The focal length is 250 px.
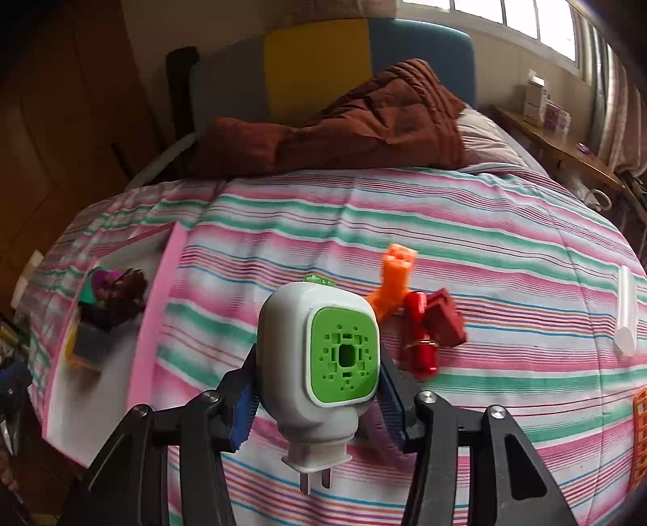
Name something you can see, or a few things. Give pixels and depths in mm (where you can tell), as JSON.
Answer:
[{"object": "white tube", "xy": [626, 311]}, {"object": "brown quilt", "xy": [364, 125], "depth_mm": 324}]

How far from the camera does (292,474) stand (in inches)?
5.07

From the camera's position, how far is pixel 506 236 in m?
0.24

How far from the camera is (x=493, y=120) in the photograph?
2.307 ft

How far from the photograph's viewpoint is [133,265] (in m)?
0.28

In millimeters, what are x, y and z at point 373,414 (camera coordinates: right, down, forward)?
(34, 80, 134)

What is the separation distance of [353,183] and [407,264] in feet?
0.69

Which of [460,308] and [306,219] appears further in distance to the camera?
[306,219]

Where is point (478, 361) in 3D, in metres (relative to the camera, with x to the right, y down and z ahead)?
(0.129, 0.063, 0.162)

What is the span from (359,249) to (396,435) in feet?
0.66

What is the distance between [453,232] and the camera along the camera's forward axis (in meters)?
0.25

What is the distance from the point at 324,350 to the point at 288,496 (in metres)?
0.12

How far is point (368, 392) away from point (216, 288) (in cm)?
19.4

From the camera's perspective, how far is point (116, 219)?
16.28 inches

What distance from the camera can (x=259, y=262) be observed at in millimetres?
247

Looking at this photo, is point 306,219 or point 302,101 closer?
point 306,219

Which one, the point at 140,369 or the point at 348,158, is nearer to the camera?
the point at 140,369

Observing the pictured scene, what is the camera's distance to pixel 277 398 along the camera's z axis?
81mm
